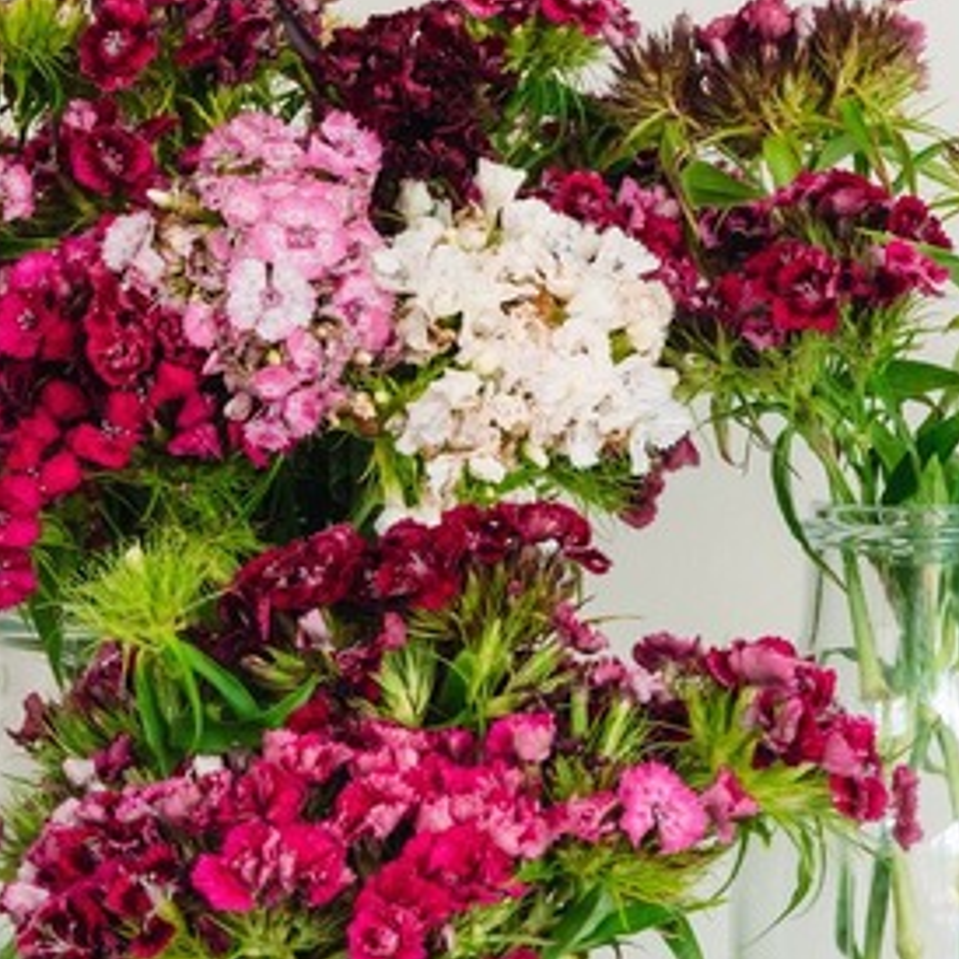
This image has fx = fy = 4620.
Next, the distance between the burgundy flower cluster seen at (400, 785) and the tall glass bottle vase seen at (911, 957). Answer in mm. Reply in plain English.
It's about 248 millimeters.
Estimate depth: the tall glass bottle vase seen at (911, 957). Answer in mm. Reply in plain English.
The tall glass bottle vase seen at (911, 957) sits about 1216 millimeters away.
